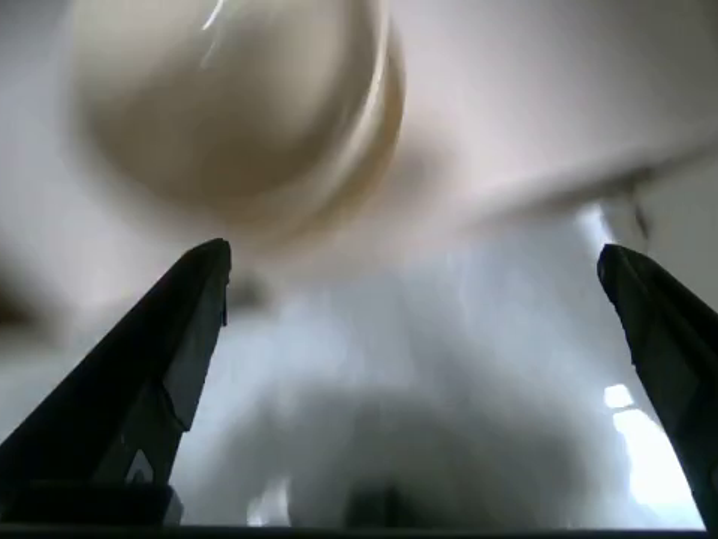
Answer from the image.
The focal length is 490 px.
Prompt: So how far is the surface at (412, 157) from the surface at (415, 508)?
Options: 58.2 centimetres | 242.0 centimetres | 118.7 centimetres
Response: 58.2 centimetres

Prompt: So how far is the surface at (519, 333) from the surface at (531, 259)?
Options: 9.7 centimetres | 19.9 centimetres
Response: 9.7 centimetres

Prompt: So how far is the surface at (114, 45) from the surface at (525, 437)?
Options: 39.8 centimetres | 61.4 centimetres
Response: 61.4 centimetres

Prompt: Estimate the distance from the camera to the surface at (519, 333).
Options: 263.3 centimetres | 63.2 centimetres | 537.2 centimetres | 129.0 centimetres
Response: 63.2 centimetres

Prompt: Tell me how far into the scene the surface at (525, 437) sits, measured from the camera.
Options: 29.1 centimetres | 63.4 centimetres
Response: 63.4 centimetres

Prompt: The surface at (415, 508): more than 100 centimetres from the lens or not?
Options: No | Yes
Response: No

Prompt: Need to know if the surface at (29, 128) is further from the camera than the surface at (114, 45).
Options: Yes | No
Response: Yes

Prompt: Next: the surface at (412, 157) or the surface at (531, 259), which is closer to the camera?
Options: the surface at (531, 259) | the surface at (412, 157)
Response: the surface at (412, 157)

